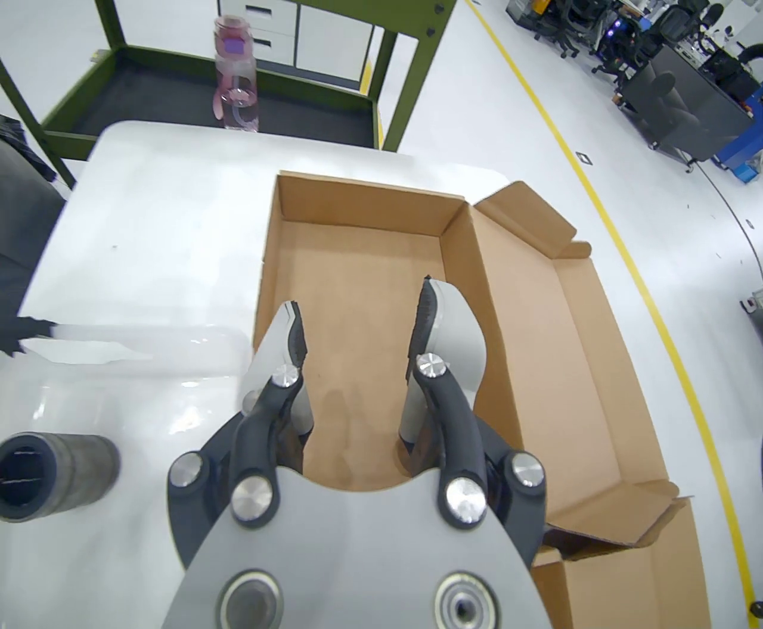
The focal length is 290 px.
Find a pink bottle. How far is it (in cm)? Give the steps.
Position in the image: (234, 103)
Edge pixels: (217, 73), (256, 73)
Size in the image = 256 - 217 = 39 px
Actual size ≈ 7.6 cm
Distance from the camera = focal length × actual size / size in the image = 290 × 7.6 / 39 = 56.5 cm
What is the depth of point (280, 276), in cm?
31.3
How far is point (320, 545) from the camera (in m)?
0.051
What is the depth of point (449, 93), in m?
1.771
